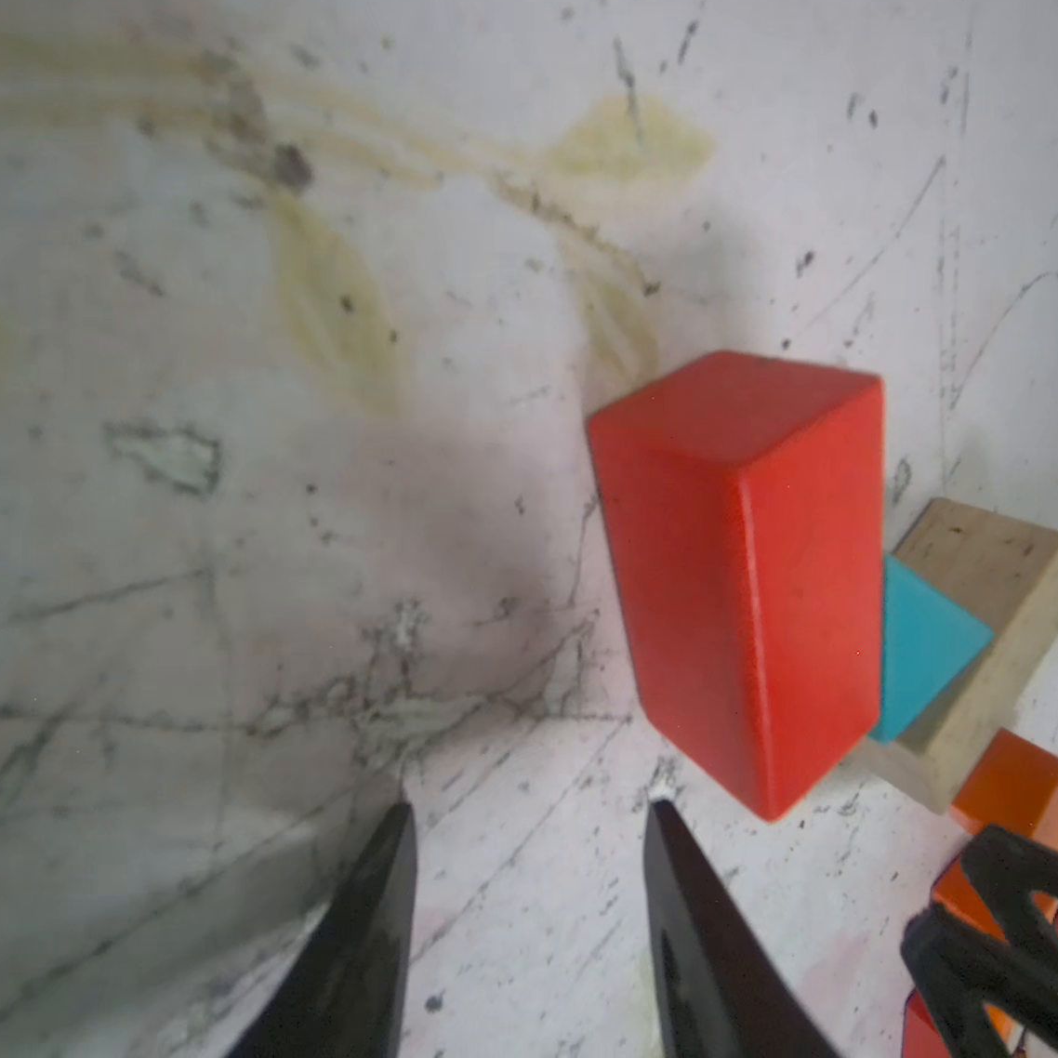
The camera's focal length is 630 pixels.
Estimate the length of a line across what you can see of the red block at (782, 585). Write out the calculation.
Real size ≈ 3.9 cm
Opposite edges: (618, 585), (881, 586)
Apparent size = √((881 − 618)² + (586 − 585)²) = 263 px
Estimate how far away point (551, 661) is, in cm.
10.5
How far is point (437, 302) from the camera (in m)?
0.078
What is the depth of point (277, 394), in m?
0.071
